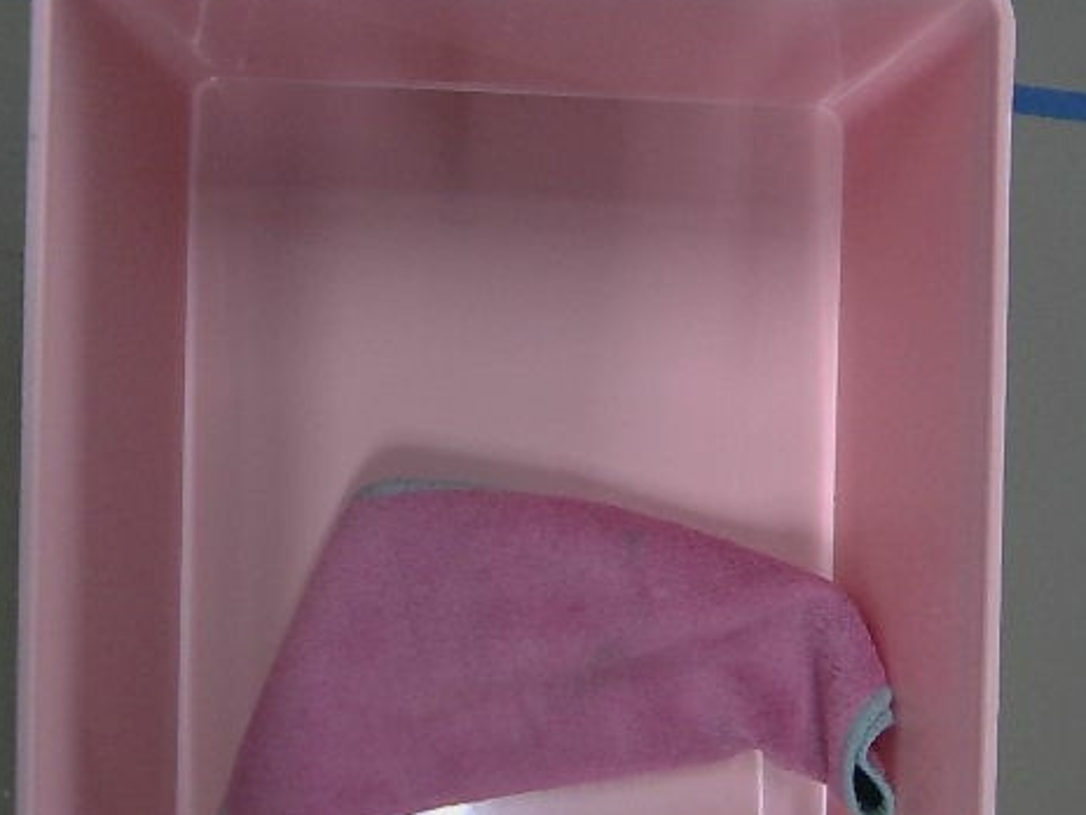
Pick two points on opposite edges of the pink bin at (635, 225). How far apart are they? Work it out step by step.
Real size ≈ 24.4 cm
Opposite edges: (23, 434), (999, 457)
Size in the image = √((999 − 23)² + (457 − 434)²) = 976 px
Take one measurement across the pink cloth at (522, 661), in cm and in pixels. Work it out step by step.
Real size ≈ 19.2 cm
Opposite edges: (270, 678), (868, 639)
Size in the image = √((868 − 270)² + (678 − 639)²) = 599 px
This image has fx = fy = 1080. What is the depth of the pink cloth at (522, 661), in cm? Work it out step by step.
Distance from the camera = focal length × real size / size in the image = 1080 × 19.2 / 599 = 34.6 cm
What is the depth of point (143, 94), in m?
0.319
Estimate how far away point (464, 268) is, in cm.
36.7
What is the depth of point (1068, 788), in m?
0.393
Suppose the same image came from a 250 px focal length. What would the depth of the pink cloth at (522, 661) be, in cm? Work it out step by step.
Distance from the camera = focal length × real size / size in the image = 250 × 19.2 / 599 = 8.0 cm
